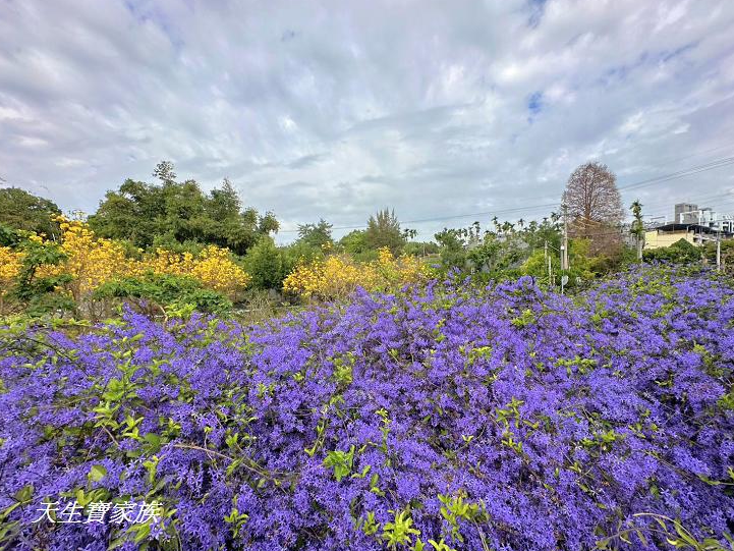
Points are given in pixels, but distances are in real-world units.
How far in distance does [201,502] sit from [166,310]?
3.48ft

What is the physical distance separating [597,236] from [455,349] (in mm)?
26557

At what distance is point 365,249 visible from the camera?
24438 mm

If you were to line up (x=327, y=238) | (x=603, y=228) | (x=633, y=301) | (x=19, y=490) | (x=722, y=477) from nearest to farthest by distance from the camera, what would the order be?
1. (x=19, y=490)
2. (x=722, y=477)
3. (x=633, y=301)
4. (x=603, y=228)
5. (x=327, y=238)

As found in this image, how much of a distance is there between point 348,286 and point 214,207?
626 inches

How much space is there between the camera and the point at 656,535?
1228mm

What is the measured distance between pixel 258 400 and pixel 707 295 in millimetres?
3458

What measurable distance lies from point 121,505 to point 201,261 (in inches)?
434

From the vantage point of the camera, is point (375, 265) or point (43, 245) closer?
point (43, 245)

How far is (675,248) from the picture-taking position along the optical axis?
2491 centimetres

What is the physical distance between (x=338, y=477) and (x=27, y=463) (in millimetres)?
981

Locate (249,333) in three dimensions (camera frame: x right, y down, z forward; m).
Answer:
(-0.75, 0.38, 2.05)

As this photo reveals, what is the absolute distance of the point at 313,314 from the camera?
231 centimetres

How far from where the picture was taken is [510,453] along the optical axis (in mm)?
1346

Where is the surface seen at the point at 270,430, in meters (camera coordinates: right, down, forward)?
(-0.40, 0.64, 1.31)

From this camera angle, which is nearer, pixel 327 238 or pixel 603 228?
pixel 603 228

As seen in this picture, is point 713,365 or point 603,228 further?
point 603,228

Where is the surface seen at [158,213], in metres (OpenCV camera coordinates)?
(-12.26, -3.63, 19.04)

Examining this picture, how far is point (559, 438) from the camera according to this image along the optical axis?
1.35m

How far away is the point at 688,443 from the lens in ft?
4.85

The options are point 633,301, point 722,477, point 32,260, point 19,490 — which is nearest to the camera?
point 19,490

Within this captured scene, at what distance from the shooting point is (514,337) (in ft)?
6.48

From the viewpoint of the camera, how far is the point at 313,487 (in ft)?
3.84
